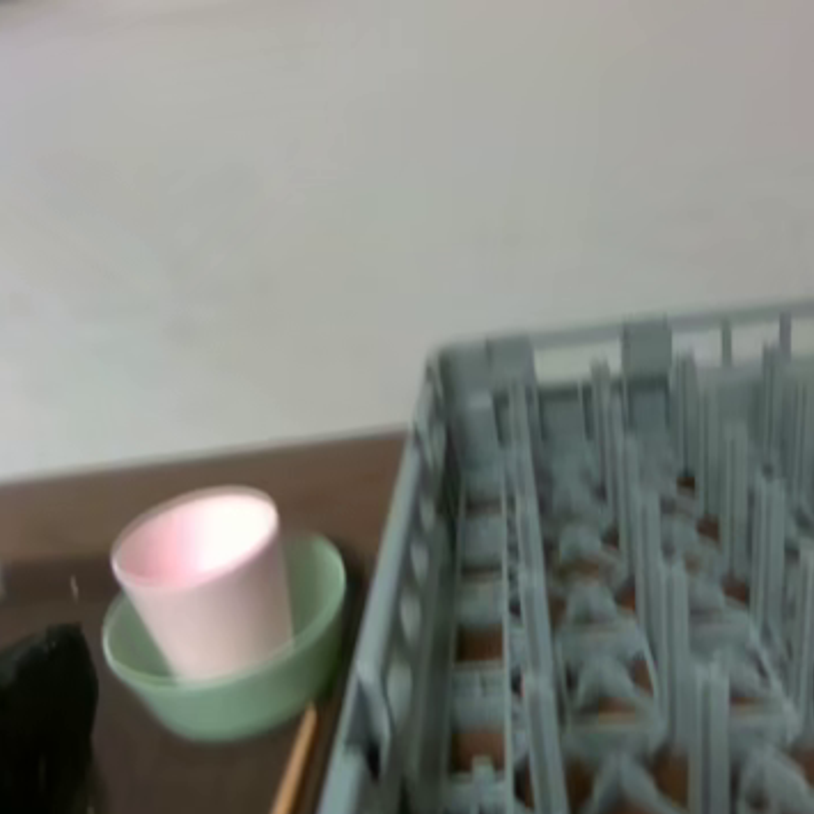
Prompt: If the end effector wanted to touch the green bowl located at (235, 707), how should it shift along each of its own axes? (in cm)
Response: left by 9.3 cm, down by 18.2 cm and forward by 16.9 cm

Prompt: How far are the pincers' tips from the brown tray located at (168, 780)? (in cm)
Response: 29.7 cm

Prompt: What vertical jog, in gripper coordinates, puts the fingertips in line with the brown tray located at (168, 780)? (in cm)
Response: down by 21.7 cm

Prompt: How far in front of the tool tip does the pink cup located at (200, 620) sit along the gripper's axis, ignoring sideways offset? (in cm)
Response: 18.1 cm

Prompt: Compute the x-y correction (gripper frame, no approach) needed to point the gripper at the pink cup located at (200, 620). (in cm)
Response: left by 10.7 cm and down by 14.5 cm

